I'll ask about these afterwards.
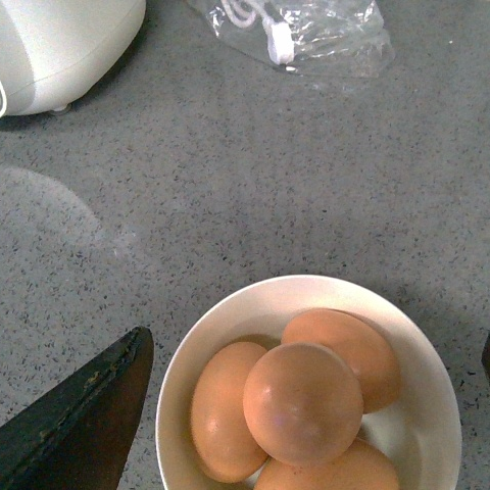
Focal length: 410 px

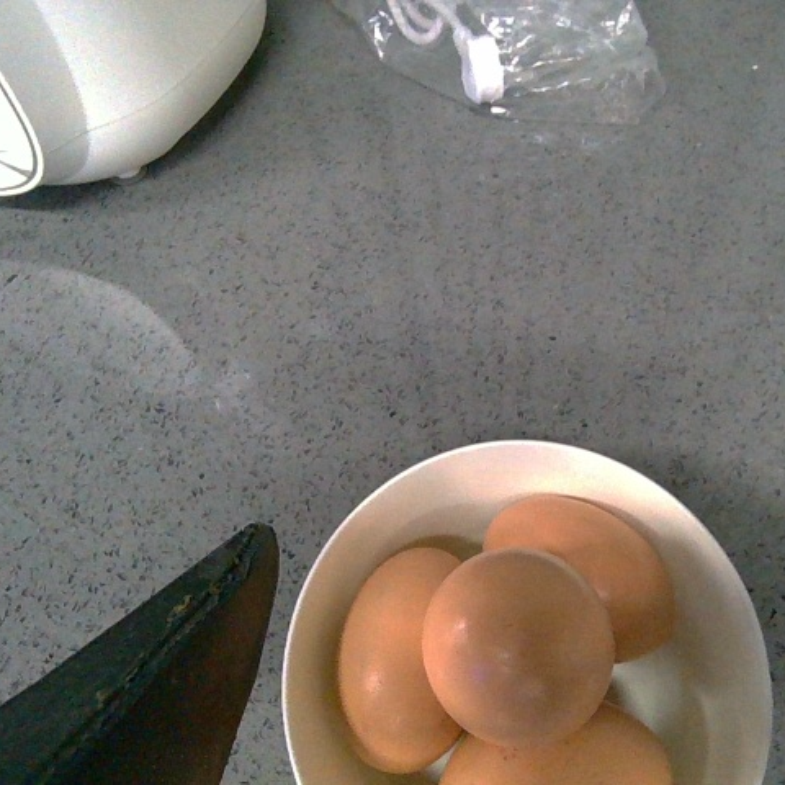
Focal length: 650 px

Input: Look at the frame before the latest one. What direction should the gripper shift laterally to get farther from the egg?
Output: Left
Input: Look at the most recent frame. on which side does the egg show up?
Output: Right
